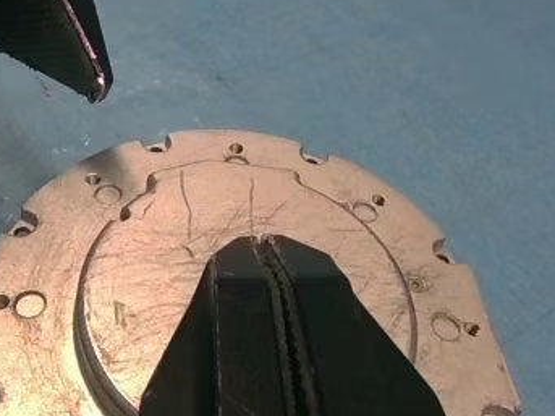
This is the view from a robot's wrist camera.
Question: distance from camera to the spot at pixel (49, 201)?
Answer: 11.6 centimetres

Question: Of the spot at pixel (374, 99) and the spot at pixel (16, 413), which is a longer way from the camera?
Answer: the spot at pixel (374, 99)

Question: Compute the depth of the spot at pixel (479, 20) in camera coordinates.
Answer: 28.4 centimetres

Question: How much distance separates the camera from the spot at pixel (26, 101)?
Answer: 20.8 centimetres

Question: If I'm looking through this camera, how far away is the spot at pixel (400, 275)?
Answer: 12.0 centimetres

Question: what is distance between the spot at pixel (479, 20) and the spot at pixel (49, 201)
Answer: 22.7 centimetres

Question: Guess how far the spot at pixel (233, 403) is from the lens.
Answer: 6.4 centimetres

